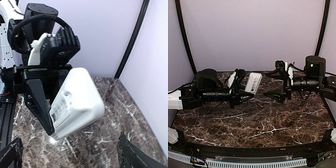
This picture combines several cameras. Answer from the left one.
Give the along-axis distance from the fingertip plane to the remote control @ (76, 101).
17 mm

